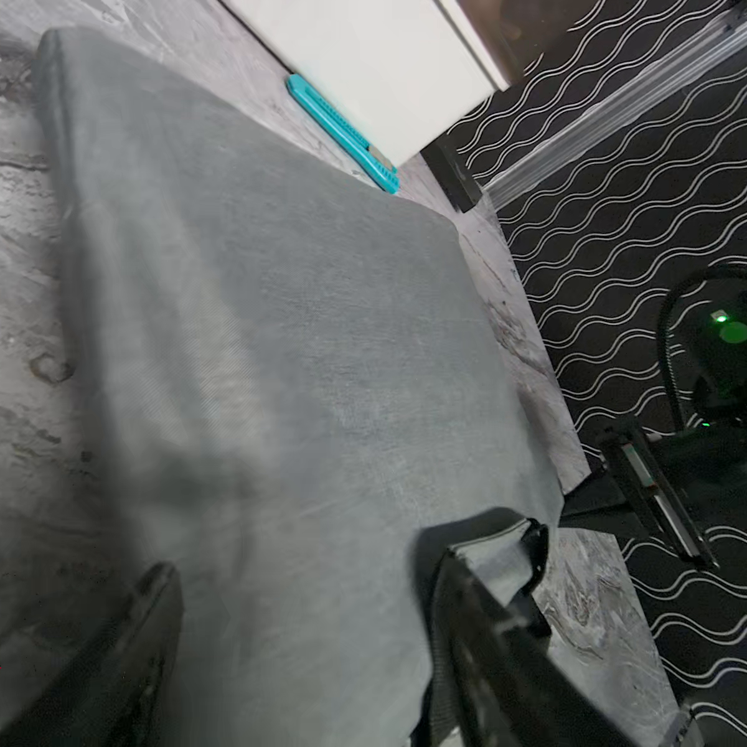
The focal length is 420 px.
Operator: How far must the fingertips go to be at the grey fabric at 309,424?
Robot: 6.0 cm
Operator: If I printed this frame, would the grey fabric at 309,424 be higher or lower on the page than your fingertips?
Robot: higher
